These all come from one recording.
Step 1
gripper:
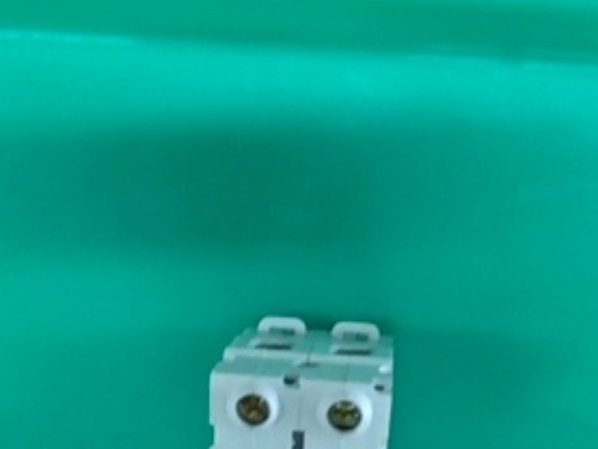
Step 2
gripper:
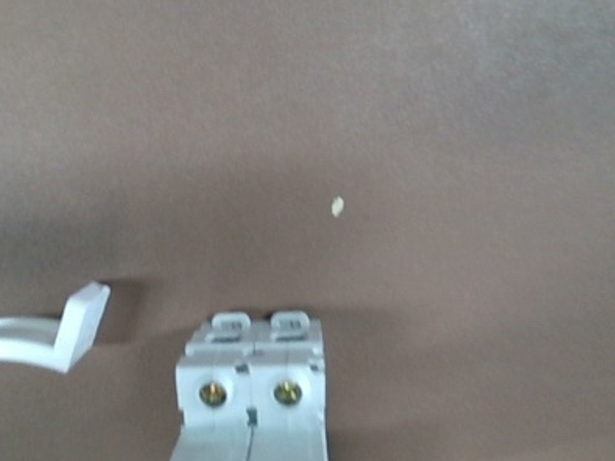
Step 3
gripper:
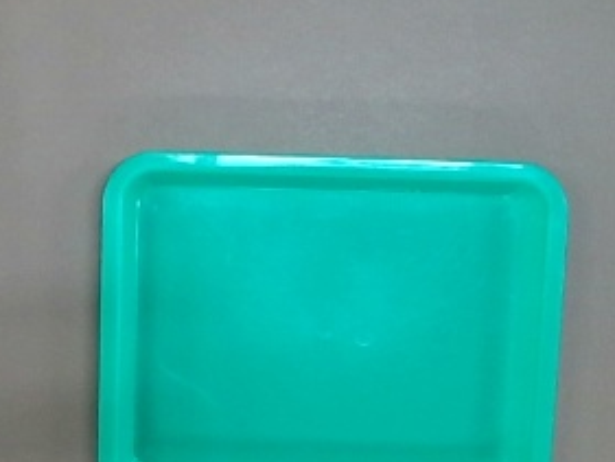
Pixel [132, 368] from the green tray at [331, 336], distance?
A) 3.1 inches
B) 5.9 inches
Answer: B
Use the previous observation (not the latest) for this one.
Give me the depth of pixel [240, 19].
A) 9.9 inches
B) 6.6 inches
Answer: B
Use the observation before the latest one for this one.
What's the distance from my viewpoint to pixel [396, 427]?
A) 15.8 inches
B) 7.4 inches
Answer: B
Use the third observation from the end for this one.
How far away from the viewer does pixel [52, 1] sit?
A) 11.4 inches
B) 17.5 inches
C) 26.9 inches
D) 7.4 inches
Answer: D
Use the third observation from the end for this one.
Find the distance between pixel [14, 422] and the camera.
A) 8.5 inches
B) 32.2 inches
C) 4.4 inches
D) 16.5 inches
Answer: A
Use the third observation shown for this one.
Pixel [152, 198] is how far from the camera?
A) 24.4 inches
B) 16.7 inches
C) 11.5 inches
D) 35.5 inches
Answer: A
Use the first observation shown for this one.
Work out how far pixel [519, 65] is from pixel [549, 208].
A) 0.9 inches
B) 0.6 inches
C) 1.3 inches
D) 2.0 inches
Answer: C
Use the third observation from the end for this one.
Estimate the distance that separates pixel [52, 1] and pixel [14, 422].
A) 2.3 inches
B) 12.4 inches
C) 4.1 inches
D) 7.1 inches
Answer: C
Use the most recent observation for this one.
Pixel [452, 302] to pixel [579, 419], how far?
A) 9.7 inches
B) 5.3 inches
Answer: B
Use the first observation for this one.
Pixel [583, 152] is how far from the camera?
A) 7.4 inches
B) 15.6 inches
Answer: A
